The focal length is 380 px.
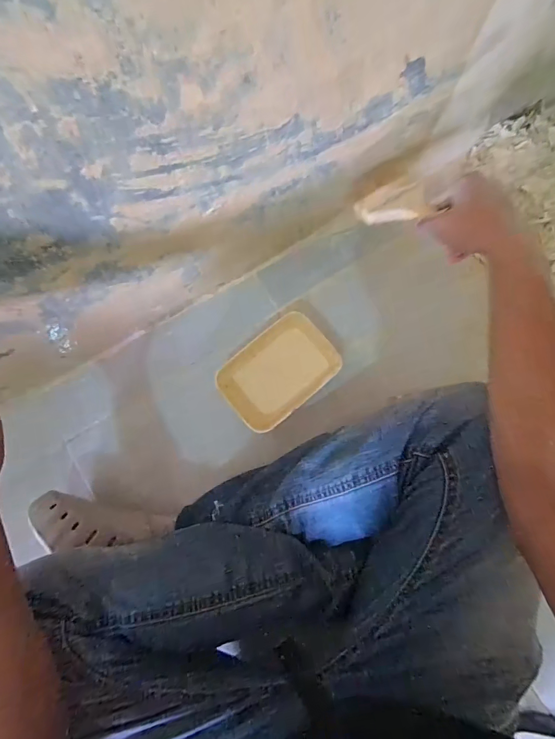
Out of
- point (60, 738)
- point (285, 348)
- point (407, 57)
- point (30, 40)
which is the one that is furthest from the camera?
point (285, 348)

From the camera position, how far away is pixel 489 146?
0.655 meters

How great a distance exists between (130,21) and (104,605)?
1.622 ft

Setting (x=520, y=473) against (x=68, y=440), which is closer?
(x=520, y=473)

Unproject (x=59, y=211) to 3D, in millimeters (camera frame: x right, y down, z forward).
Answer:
(-193, -140, 334)

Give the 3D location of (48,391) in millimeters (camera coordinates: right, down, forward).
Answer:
(-359, 34, 589)

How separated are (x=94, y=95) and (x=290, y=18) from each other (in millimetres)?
159

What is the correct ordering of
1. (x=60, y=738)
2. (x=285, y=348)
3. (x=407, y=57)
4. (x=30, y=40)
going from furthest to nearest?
(x=285, y=348)
(x=407, y=57)
(x=60, y=738)
(x=30, y=40)

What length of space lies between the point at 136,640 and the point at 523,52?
33.17 inches

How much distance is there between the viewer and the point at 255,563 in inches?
18.07

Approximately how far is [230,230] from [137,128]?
0.667 feet

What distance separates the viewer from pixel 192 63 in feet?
0.917

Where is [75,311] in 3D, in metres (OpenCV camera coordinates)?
(-0.253, -0.072, 0.472)

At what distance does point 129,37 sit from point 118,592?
0.489 meters

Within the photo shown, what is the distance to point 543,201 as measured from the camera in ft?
2.025

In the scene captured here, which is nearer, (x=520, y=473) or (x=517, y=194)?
(x=520, y=473)

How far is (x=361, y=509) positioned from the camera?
16.68 inches

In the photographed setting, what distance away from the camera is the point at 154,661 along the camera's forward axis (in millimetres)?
390

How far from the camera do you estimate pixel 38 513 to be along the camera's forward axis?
47.4cm

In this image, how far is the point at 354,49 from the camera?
0.346m

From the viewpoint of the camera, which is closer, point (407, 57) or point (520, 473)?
point (520, 473)

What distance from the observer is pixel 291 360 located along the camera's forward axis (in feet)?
1.942

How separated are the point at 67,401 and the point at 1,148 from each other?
0.428m
